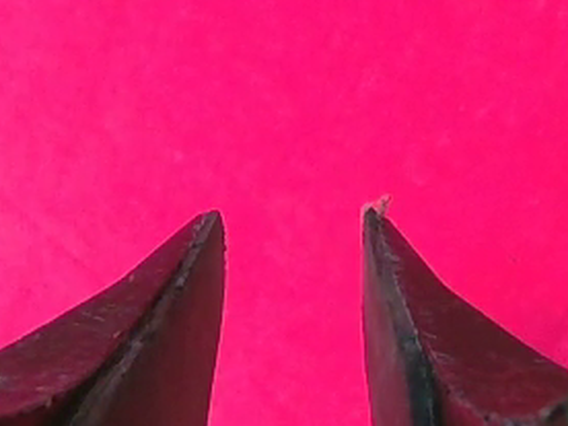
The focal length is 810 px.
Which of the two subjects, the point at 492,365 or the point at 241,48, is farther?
the point at 241,48

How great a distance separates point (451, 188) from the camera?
21.1cm

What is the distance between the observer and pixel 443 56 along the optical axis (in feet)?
0.668

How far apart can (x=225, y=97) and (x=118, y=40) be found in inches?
1.76

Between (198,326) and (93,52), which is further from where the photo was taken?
(93,52)

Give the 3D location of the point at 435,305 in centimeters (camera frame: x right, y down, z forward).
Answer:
(1.9, 1.1, 10.0)

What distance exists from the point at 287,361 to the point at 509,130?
10.1 cm

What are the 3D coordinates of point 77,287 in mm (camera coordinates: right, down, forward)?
(-73, 26, 294)

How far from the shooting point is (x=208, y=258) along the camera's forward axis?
13.6 cm

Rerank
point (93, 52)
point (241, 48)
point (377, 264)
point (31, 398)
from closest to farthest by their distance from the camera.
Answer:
point (31, 398), point (377, 264), point (241, 48), point (93, 52)

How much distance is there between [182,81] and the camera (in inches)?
9.82

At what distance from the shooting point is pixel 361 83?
0.218 m

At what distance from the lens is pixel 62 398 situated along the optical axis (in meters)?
0.071

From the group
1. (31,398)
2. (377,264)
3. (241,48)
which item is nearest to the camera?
(31,398)

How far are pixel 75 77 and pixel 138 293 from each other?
18.2cm

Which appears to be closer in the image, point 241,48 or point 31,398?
point 31,398

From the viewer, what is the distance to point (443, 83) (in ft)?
0.674

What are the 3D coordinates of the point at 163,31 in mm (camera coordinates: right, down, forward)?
(-37, -56, 249)

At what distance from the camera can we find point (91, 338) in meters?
0.092

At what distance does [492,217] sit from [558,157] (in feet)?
0.077

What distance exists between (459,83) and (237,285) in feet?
0.316

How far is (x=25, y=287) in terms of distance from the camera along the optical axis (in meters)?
0.309
